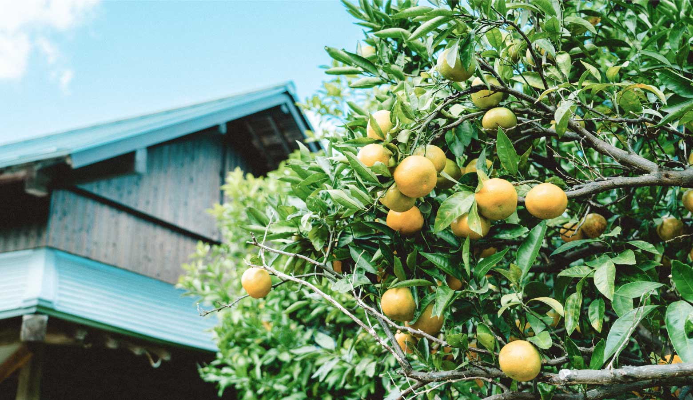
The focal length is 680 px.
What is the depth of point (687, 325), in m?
0.94
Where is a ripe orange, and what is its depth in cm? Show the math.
Pixel: (546, 201)
Edge pixels: (524, 202), (567, 200)
Size in the image = √((567 - 524)² + (202 - 200)²) = 43 px
True size ≈ 6.8 cm
Depth = focal length · true size / size in the image = 680 · 6.8 / 43 = 107.5 cm
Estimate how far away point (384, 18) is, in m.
1.54
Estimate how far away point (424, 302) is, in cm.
115.7
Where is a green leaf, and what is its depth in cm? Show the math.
Pixel: (624, 329)
Edge pixels: (604, 360), (646, 306)
Size in the image = √((646 - 604)² + (360 - 306)²) = 68 px
True size ≈ 9.9 cm
Depth = focal length · true size / size in the image = 680 · 9.9 / 68 = 99.0 cm
